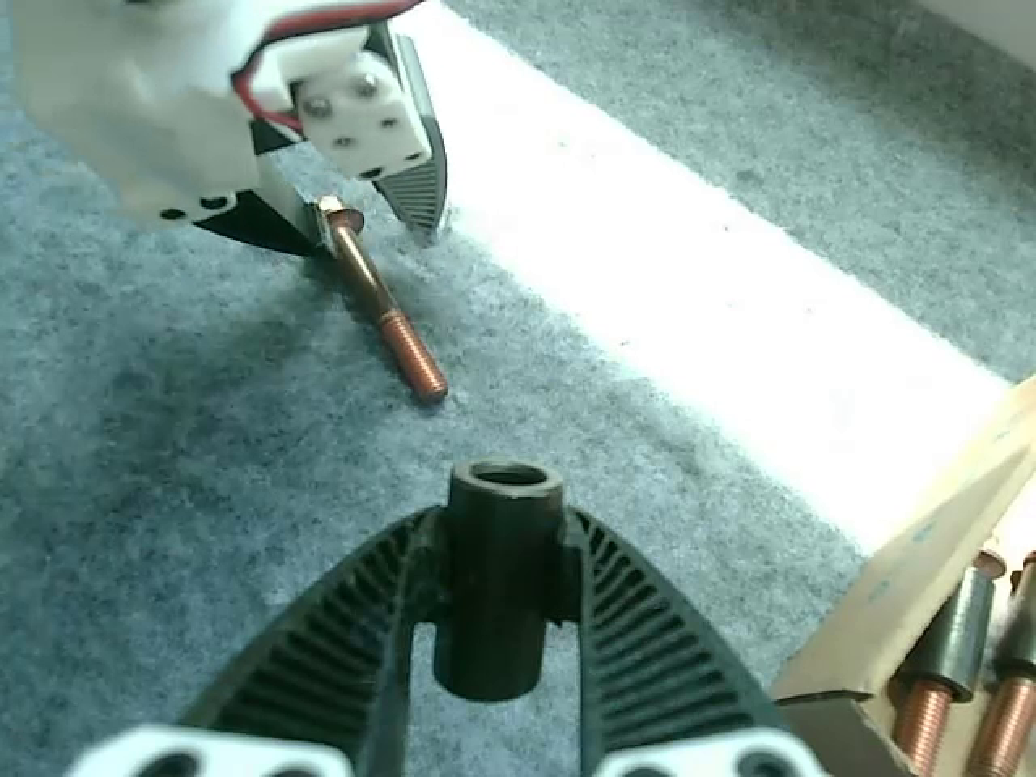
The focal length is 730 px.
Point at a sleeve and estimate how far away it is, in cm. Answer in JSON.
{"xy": [504, 607], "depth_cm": 12.1}
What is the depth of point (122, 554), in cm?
18.8
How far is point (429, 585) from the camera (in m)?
0.114
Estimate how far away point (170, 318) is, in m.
0.221
